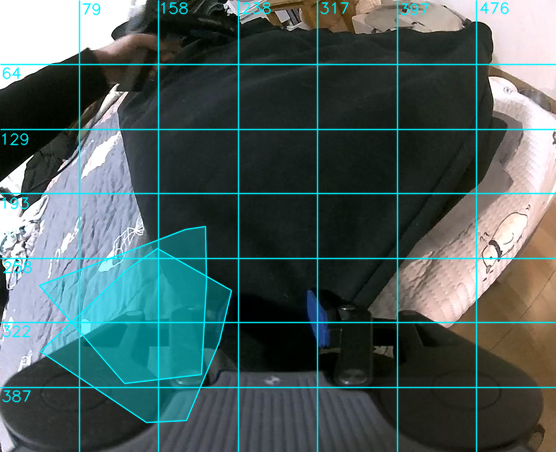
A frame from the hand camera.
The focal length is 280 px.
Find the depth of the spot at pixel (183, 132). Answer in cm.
About 20.8 centimeters.
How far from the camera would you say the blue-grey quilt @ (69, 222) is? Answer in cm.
Close to 62.6 centimeters.
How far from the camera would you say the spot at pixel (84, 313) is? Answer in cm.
About 36.6 centimeters.
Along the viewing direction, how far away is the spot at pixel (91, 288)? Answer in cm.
It's roughly 38.5 centimeters from the lens.
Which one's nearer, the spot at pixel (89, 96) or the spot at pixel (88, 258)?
The spot at pixel (89, 96) is nearer.
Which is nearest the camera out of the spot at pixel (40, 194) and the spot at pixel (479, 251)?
That's the spot at pixel (479, 251).
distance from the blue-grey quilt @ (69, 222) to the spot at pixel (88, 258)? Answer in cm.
Around 29.9 centimeters, point to point.
